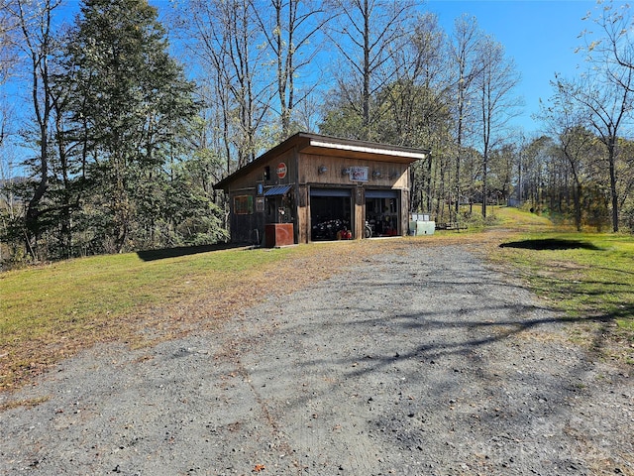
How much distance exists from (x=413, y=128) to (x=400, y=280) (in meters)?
19.4

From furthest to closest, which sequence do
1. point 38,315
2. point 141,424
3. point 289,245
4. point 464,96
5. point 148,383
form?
point 464,96, point 289,245, point 38,315, point 148,383, point 141,424

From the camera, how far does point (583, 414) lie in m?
2.31

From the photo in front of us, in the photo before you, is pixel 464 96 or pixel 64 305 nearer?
pixel 64 305

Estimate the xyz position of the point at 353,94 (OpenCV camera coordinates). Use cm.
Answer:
(257, -1017, 2505)

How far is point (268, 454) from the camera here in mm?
2027

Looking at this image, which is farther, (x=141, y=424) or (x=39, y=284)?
(x=39, y=284)

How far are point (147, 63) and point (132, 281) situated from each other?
14430 mm

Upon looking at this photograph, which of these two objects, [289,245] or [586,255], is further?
[289,245]

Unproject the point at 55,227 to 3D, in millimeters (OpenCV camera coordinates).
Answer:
(-12103, -482, 16344)

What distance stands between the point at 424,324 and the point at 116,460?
3.08m

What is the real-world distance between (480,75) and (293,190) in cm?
2355

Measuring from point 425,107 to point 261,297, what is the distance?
21646mm

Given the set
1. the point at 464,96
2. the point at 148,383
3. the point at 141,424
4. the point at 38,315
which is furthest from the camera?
the point at 464,96

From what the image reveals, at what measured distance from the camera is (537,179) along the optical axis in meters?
48.0

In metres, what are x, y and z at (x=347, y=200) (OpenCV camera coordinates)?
(1.47, -1.81, 17.19)

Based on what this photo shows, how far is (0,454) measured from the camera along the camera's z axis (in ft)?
7.01

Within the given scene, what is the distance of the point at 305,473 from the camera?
1869 mm

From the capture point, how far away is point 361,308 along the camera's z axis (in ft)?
15.3

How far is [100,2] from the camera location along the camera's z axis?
52.3 feet

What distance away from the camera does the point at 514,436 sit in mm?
2104

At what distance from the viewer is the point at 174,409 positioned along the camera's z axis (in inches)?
100

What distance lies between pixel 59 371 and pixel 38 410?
75 cm
